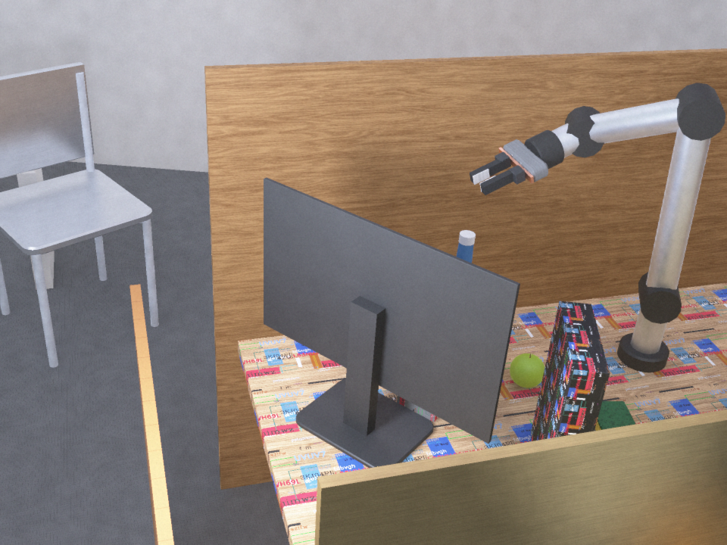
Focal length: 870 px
Say whether the monitor at (384, 325) is located less than 2 metres from the camera that shot this. Return a boolean.
true

Please tell me whether pixel (348, 453) or the box at (572, 375) is farther from the camera.
Comparing how far pixel (348, 453) and the box at (572, 375) are from the camera, the farther is pixel (348, 453).

Relative to pixel (333, 264), how far back does pixel (201, 358) sit?
Pixel (201, 358) is more remote from the camera than pixel (333, 264) by 1.46 metres.

please estimate depth for pixel (345, 404)
The camera sees pixel (345, 404) at a depth of 1.58 metres.

Is pixel (338, 359) less than 3 metres out from the lens? Return a boolean.
true

What's the z-distance of pixel (269, 309) from the camera?
From where the picture was taken, pixel (269, 309) is about 1.65 metres away.

Quick check: how far is pixel (338, 359) from the box at (572, 375)?
The distance from pixel (338, 359) to the box at (572, 375) is 0.45 metres.

